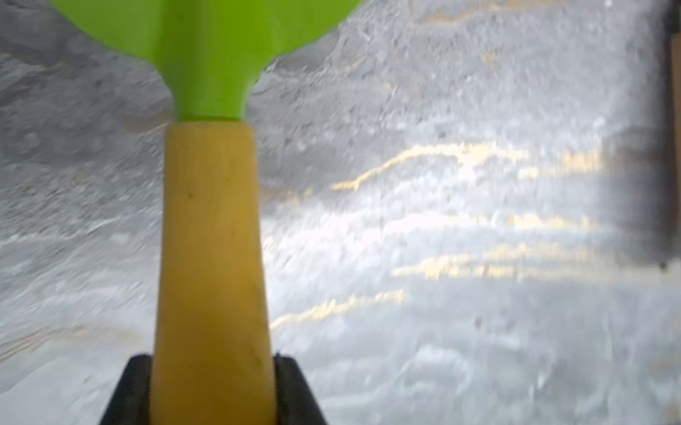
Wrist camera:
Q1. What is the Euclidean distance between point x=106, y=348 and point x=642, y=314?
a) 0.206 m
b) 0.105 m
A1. a) 0.206 m

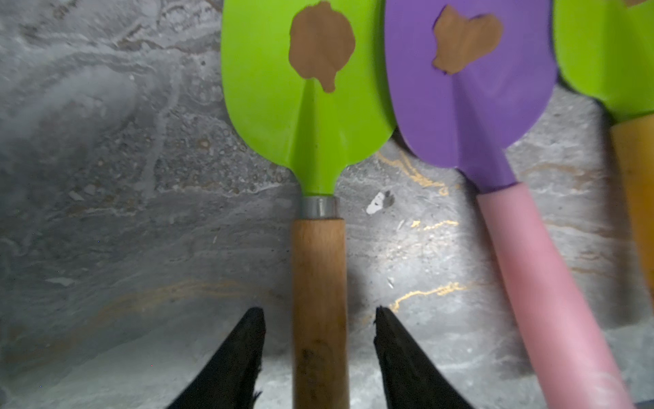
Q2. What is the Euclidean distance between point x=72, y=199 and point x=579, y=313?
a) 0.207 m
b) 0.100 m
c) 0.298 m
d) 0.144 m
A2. a) 0.207 m

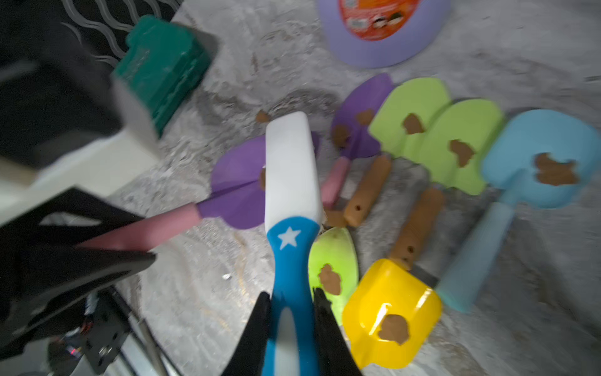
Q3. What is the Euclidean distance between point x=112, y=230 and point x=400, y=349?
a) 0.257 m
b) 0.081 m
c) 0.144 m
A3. a) 0.257 m

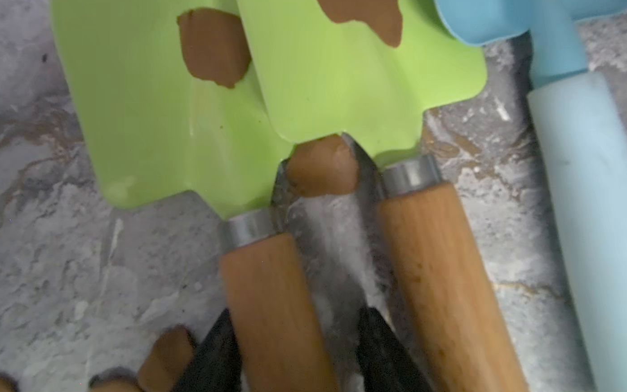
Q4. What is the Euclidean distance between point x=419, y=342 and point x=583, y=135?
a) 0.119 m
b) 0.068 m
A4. b) 0.068 m

